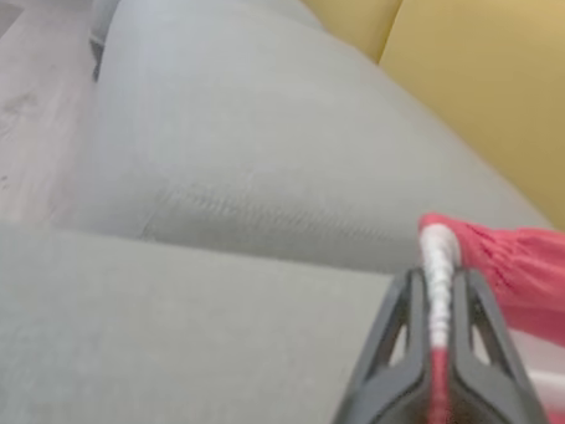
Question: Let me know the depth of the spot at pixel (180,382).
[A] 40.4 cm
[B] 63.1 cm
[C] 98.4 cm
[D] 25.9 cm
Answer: [D] 25.9 cm

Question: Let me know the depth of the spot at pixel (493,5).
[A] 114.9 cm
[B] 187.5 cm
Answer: [A] 114.9 cm

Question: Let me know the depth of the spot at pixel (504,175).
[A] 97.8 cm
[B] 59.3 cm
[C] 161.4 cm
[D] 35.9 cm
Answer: [A] 97.8 cm

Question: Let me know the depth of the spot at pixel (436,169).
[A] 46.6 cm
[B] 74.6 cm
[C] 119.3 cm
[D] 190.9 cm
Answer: [B] 74.6 cm

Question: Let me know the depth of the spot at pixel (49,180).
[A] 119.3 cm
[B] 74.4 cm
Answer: [A] 119.3 cm

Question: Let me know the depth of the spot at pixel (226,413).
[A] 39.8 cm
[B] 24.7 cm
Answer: [B] 24.7 cm

